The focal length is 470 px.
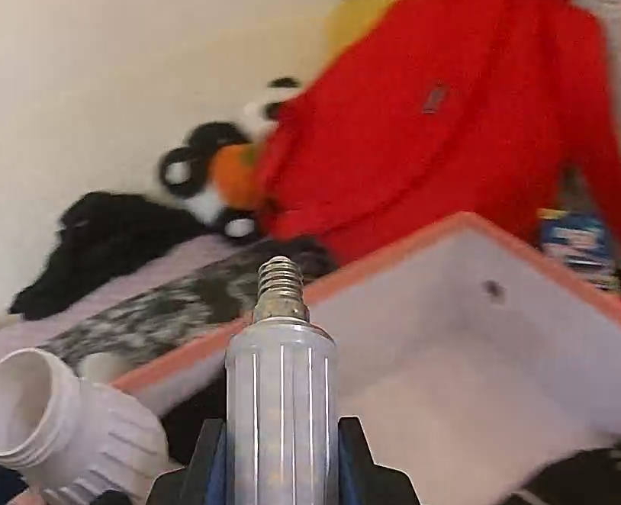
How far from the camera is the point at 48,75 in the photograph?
2.251 feet

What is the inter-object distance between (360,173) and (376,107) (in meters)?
0.079

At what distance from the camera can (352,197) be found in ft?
1.682

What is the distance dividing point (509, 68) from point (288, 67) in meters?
0.499

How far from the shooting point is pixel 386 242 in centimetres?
50.5

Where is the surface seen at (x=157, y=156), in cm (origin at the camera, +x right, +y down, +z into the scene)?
(-27.6, -18.2, 82.2)

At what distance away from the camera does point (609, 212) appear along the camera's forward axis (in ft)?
1.523

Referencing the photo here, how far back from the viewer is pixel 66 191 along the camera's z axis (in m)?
0.774

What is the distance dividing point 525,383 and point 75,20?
83.5 cm

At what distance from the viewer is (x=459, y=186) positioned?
47.7 cm

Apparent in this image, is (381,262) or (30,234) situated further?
(30,234)

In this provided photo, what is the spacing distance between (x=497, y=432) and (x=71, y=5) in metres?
0.859

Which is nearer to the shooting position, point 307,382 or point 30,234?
point 307,382

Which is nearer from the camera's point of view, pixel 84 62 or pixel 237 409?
pixel 237 409

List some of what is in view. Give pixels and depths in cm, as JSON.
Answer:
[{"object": "LED bulb", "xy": [281, 446], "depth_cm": 10.5}]

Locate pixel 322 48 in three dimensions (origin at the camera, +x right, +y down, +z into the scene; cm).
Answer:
(2.7, -40.4, 87.1)

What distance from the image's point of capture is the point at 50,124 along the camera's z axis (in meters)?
0.720

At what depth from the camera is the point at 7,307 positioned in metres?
0.787
